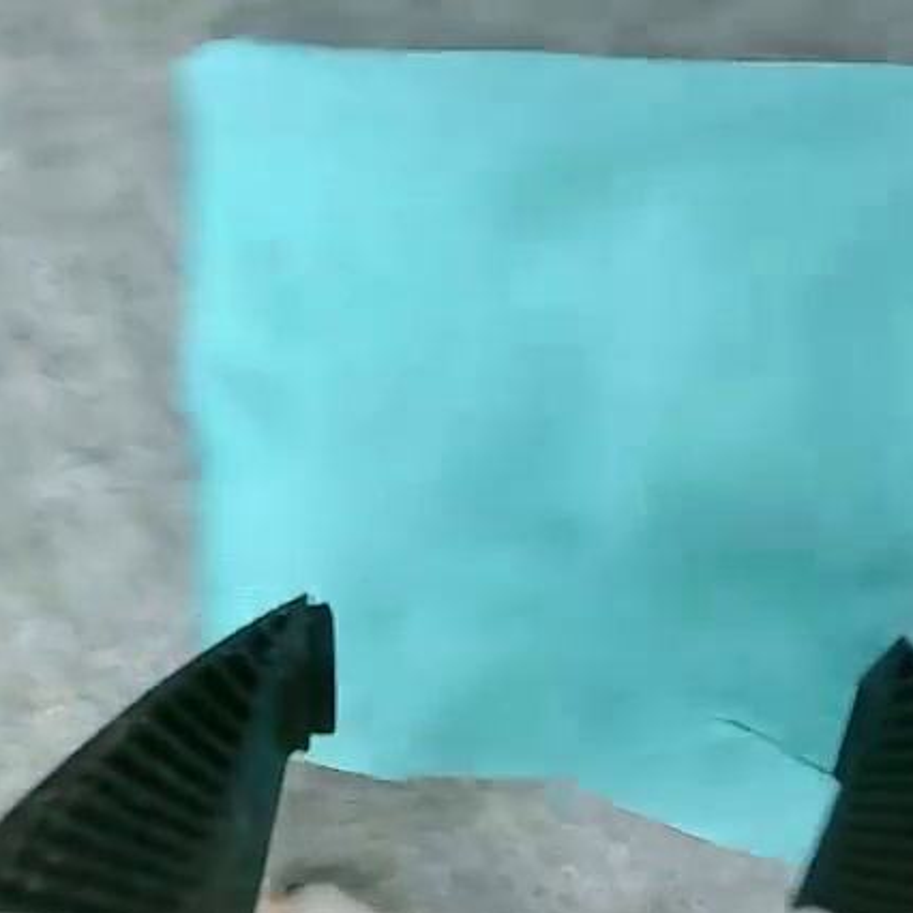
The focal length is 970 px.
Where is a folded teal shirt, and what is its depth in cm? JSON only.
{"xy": [579, 320], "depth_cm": 19.3}
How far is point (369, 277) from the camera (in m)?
0.193
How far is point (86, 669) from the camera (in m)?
0.234
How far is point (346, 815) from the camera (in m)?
0.245
